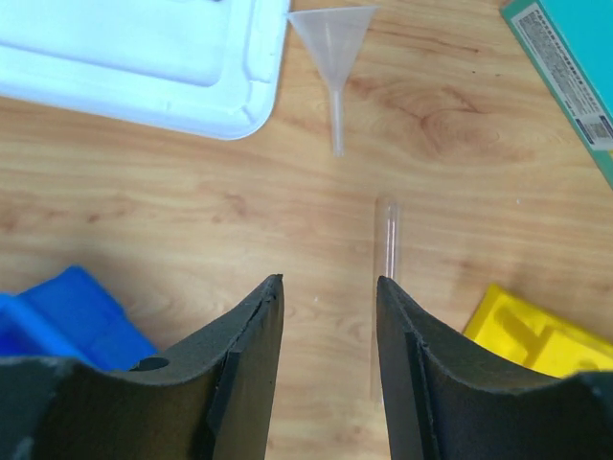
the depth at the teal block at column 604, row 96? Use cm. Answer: roughly 26.3 centimeters
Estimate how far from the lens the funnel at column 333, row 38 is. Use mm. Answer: roughly 304 millimeters
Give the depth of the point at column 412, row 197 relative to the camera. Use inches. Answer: roughly 12.8 inches
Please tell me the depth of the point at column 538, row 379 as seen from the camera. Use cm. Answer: roughly 6.4 centimeters
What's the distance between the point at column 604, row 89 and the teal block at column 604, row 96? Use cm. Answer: roughly 0.4 centimeters
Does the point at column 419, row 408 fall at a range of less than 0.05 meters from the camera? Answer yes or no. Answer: no
